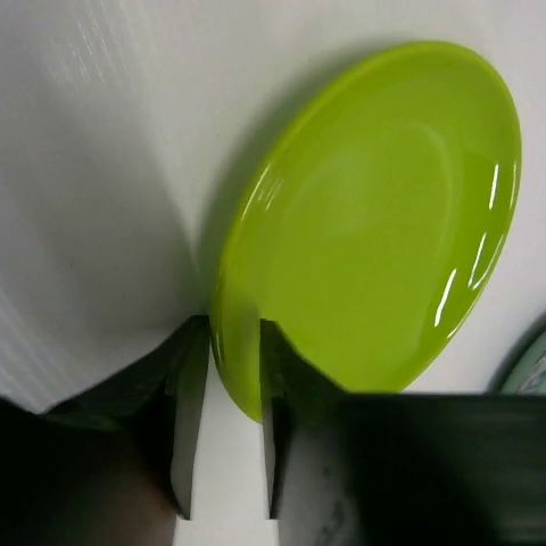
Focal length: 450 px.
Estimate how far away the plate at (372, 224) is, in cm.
15.2
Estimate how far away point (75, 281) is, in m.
0.119
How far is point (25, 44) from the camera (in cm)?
9.2
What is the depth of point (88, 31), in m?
0.096
